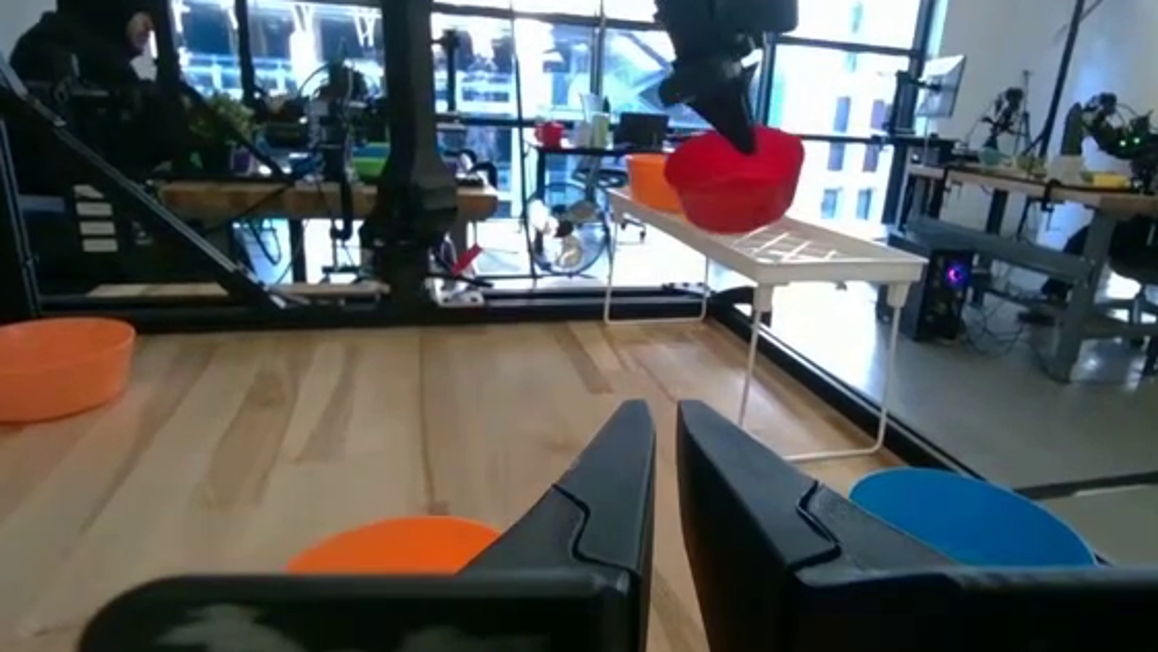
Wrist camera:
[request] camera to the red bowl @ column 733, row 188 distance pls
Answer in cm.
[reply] roughly 53.7 cm
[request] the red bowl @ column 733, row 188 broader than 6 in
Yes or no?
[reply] no
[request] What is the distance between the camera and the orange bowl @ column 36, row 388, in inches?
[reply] roughly 19.0 in
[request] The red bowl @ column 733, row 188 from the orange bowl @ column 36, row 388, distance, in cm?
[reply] roughly 54.0 cm
